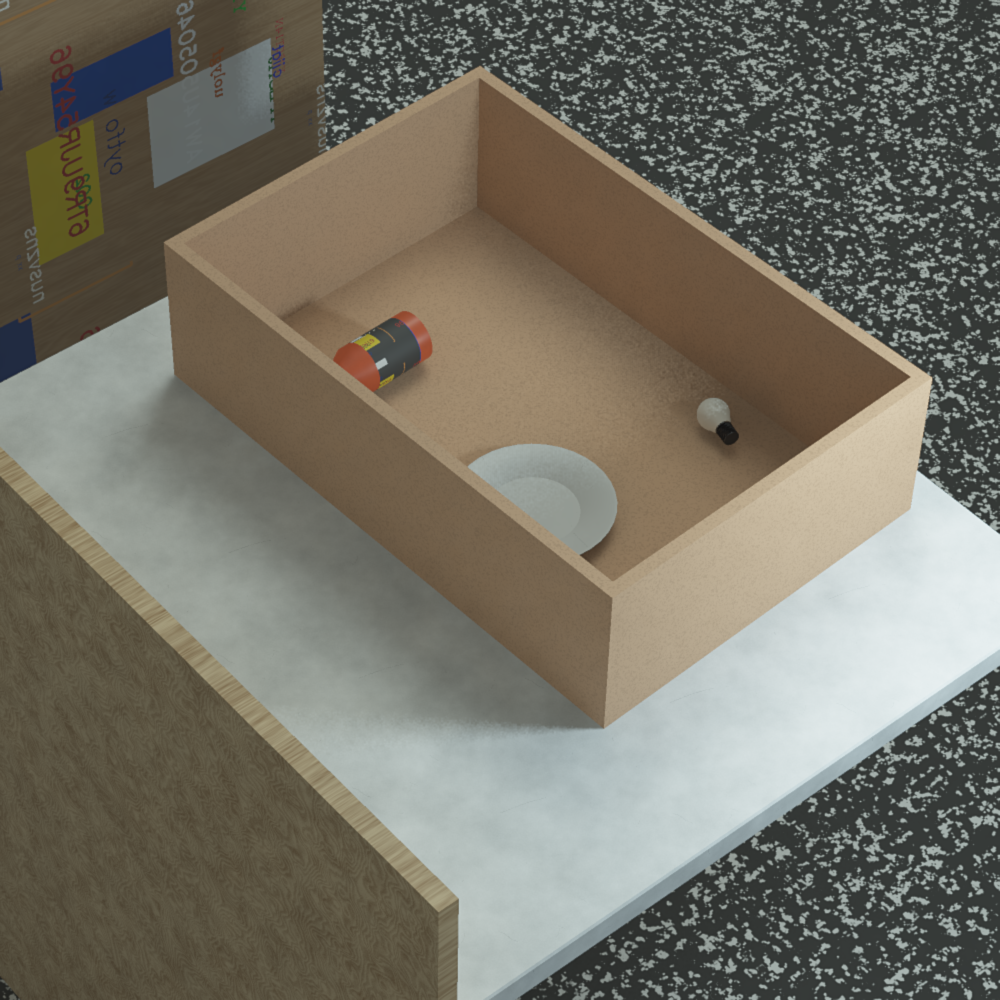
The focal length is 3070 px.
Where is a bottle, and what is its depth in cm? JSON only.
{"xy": [386, 351], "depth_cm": 294.3}
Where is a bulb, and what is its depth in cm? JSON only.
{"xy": [717, 419], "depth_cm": 291.8}
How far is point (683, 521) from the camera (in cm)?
285.9
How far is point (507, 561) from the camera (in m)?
2.669
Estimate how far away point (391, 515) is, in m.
2.790
